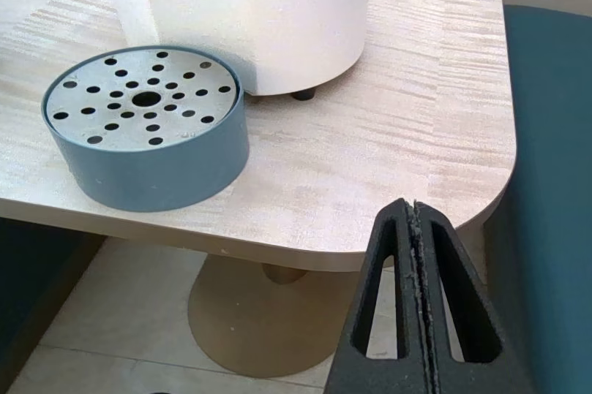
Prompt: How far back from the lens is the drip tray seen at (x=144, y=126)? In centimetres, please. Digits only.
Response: 27.6

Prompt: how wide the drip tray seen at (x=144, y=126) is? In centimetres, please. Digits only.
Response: 10.7

